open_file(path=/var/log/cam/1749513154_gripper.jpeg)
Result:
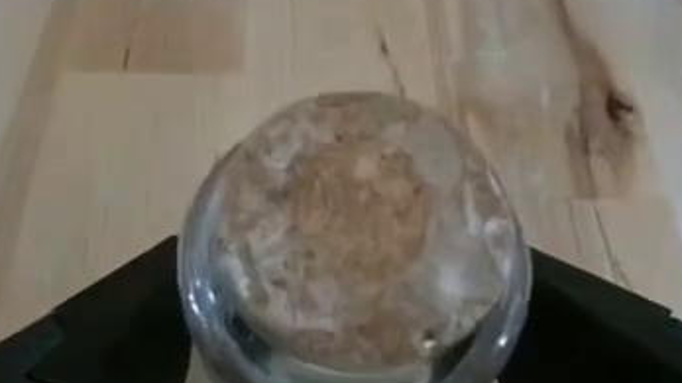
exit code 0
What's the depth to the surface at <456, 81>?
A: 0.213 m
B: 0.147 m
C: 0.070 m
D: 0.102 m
B
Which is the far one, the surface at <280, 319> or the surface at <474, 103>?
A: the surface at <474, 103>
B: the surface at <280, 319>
A
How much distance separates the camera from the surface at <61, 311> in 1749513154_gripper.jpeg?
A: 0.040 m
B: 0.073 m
B
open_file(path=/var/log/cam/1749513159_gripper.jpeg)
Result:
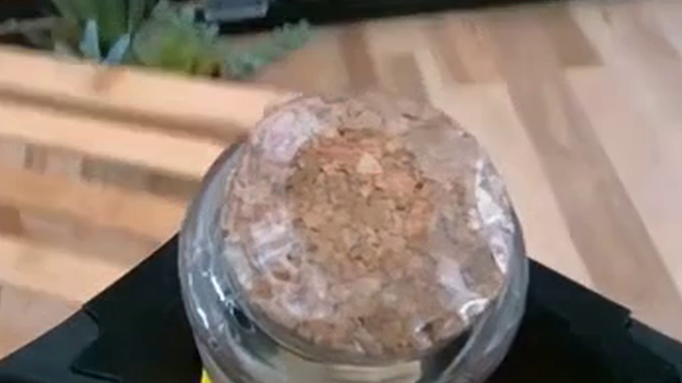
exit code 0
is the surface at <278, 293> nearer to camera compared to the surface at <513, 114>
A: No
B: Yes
B
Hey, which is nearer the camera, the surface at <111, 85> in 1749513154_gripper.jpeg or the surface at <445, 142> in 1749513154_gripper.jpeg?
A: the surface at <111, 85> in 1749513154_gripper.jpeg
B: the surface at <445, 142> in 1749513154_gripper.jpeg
B
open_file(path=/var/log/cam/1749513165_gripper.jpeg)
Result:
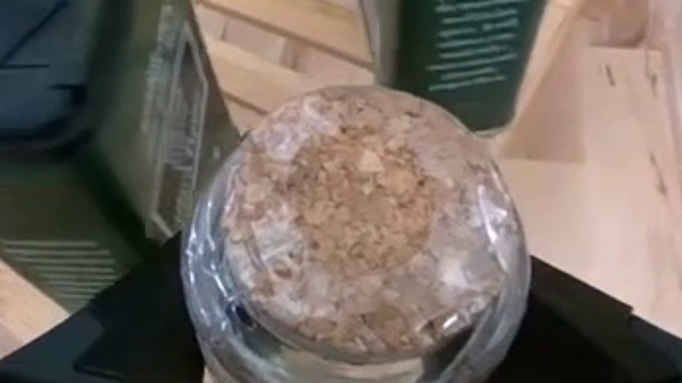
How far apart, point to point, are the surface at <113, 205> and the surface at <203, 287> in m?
0.017 m.
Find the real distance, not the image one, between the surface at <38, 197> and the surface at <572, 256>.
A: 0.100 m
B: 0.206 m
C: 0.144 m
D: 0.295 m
D
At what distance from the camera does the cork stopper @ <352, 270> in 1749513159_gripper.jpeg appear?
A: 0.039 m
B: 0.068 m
B
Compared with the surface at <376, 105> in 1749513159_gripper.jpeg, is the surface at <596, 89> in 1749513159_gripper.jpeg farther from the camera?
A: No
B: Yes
B
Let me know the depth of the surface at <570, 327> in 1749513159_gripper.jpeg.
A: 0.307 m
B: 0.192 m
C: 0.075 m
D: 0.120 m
C
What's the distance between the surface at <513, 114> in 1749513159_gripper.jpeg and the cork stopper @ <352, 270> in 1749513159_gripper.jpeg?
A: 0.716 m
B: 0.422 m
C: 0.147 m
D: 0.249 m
B
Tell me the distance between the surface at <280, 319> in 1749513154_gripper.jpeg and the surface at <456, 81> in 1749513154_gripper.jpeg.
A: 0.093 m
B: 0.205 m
A
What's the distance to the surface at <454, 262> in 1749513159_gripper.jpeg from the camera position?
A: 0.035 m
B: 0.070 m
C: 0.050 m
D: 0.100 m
B
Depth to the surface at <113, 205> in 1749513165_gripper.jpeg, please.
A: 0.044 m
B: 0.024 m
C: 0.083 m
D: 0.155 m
C
